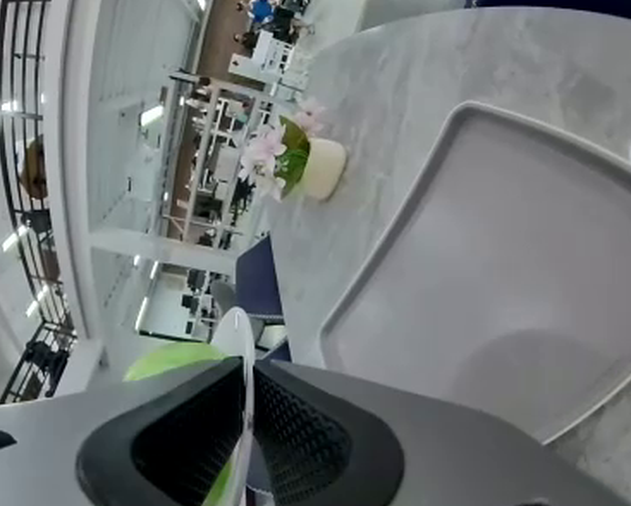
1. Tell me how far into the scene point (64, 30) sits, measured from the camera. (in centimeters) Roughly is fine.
The depth is 109 centimeters.
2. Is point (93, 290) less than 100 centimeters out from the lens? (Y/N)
N.
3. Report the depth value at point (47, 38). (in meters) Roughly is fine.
Somewhere near 1.05 meters.
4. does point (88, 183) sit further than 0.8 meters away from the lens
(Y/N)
Y.
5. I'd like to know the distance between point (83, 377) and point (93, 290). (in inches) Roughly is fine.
I'd say 62 inches.
